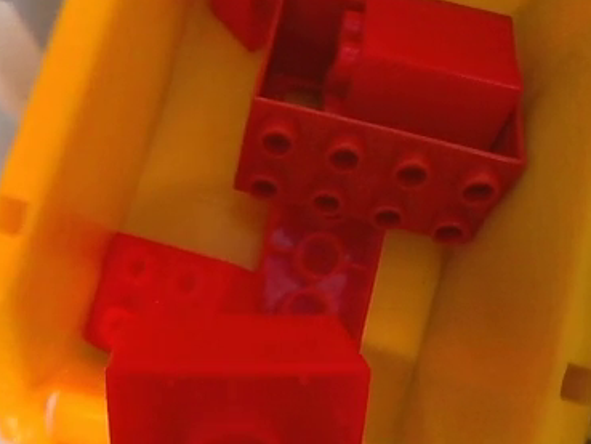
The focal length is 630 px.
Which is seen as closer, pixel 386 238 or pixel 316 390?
pixel 316 390

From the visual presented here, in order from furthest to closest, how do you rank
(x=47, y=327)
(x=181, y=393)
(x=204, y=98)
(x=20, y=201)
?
(x=204, y=98)
(x=47, y=327)
(x=20, y=201)
(x=181, y=393)

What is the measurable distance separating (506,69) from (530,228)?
4.0 cm

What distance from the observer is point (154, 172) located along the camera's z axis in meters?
0.193

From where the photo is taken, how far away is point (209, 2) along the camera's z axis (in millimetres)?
200

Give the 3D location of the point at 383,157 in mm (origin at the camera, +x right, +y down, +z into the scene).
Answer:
(20, -15, 152)

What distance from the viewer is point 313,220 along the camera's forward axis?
0.570 feet

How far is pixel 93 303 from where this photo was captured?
0.163 m

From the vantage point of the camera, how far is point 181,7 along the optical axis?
0.602 feet

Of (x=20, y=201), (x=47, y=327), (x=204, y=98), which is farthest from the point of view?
(x=204, y=98)

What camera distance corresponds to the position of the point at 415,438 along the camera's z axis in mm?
174

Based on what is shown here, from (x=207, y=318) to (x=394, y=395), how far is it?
117 millimetres

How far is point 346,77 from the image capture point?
0.518 feet

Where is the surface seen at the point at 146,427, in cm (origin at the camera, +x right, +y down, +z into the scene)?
(-1.8, 2.4, 7.1)

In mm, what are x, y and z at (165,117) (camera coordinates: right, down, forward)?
(-40, -32, 196)

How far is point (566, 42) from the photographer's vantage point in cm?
16.1

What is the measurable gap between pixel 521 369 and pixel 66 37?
0.369 feet

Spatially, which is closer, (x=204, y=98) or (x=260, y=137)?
(x=260, y=137)

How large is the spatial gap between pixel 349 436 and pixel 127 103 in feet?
0.345

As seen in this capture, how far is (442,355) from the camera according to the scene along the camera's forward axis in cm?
17.2

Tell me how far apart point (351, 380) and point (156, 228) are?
126 mm
